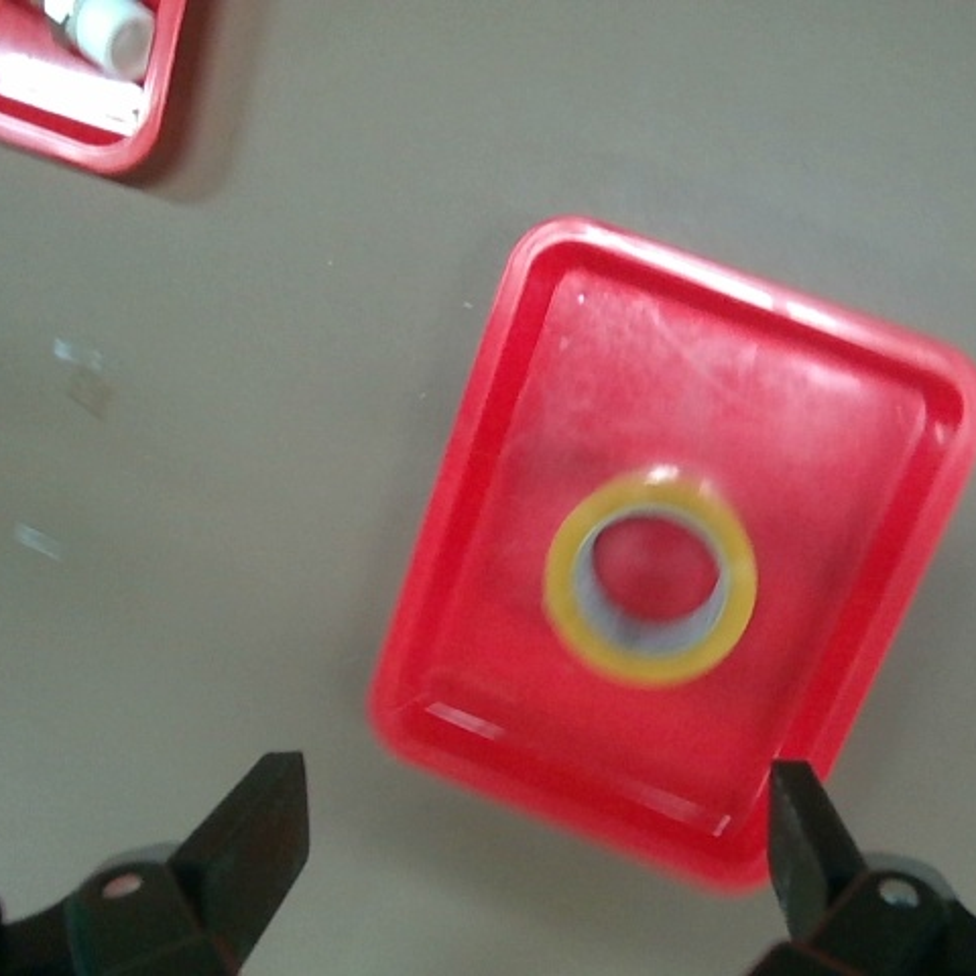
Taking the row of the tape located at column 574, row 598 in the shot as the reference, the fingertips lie below it.
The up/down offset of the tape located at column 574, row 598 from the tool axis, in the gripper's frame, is 4 cm down.
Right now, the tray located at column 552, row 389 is 31 cm from the gripper tips.
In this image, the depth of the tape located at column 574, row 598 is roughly 46 cm.
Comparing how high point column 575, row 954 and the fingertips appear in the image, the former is lower.
